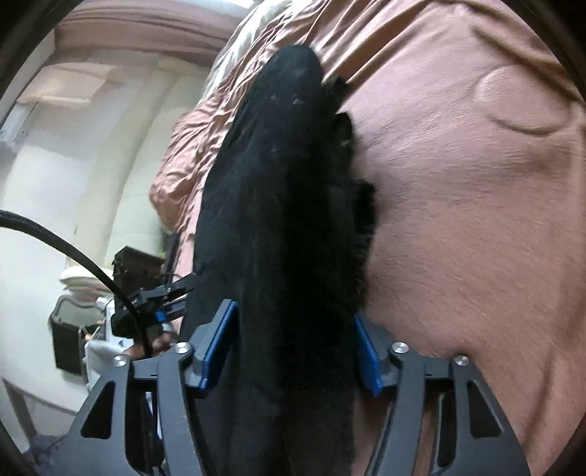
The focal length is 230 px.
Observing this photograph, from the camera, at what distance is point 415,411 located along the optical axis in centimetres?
4.4

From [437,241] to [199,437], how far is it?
10.9 cm

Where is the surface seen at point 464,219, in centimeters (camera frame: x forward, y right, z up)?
(7.5, 7.0, 1.1)

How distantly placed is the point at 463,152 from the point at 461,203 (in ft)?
0.081

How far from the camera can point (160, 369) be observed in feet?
0.198

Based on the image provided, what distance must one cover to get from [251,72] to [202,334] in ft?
2.031

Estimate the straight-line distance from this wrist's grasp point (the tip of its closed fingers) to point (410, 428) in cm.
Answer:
9.5

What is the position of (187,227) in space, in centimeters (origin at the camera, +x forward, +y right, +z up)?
(67.2, -32.2, 6.2)

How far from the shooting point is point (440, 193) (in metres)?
0.086

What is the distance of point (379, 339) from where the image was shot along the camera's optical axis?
0.079 metres

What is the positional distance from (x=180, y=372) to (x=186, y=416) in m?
0.020

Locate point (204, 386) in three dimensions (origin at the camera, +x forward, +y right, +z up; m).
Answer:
(0.062, -0.028, -0.045)

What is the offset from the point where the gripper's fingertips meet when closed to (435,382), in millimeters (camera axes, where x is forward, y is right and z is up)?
(-71, 49, -10)

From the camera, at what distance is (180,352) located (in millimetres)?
71

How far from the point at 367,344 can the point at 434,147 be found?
0.094m

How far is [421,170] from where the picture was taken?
9.6 centimetres

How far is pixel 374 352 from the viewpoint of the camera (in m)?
0.072

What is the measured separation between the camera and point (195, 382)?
0.204ft

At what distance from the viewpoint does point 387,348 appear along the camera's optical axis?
7.3cm
